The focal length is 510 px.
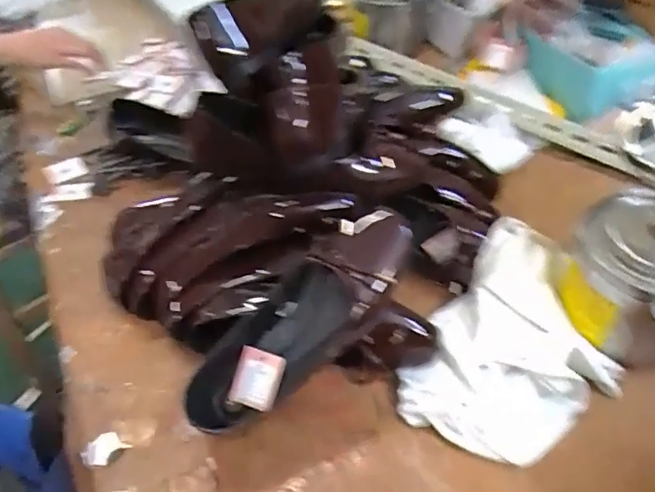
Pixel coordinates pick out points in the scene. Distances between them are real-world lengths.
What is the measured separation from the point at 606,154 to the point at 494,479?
497mm

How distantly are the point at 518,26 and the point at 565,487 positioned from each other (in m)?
0.720

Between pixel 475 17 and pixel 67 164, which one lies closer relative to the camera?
pixel 67 164

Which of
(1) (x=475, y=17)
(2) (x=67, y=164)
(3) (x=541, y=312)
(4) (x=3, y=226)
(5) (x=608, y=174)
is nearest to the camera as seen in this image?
(3) (x=541, y=312)

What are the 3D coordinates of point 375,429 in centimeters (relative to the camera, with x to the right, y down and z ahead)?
(4.3, 16.7, 46.6)

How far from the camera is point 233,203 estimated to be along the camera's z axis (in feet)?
1.848

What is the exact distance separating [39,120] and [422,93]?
0.745 m

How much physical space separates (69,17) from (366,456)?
5.388 ft

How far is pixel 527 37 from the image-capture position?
85.4cm

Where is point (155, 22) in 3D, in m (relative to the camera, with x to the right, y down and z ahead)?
(-0.442, -0.577, 1.319)

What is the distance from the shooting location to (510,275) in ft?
1.685

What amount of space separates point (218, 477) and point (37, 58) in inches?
32.74

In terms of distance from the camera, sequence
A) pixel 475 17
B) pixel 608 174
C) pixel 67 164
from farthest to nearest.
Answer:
pixel 475 17 → pixel 67 164 → pixel 608 174

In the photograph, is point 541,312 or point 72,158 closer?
point 541,312

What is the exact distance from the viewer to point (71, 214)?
0.730 m

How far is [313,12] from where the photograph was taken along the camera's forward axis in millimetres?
603

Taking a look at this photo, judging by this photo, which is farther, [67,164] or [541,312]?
[67,164]

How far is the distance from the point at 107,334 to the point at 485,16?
31.10 inches

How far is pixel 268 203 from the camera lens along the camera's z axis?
0.540m

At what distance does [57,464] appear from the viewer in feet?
3.445

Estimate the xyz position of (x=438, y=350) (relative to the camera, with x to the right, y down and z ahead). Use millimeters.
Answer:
(104, 98, 482)

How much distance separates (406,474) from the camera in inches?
17.15

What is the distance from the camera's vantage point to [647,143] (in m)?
0.439
